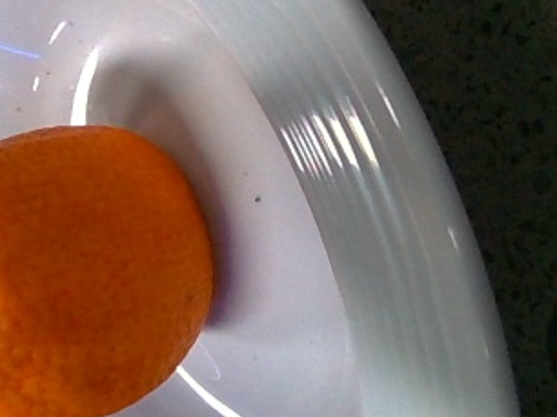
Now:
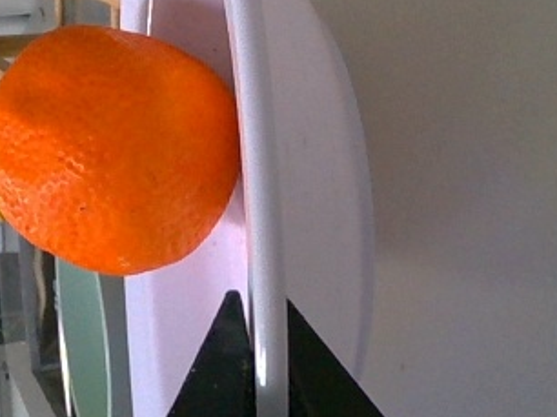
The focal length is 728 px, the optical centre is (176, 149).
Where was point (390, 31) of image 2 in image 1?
out of view
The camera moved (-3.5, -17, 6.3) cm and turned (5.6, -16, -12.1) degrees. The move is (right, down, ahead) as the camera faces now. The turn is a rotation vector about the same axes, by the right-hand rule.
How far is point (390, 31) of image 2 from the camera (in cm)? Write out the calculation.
In image 1: out of view, so can't triangulate
Depth by eye ~ 16.4 cm
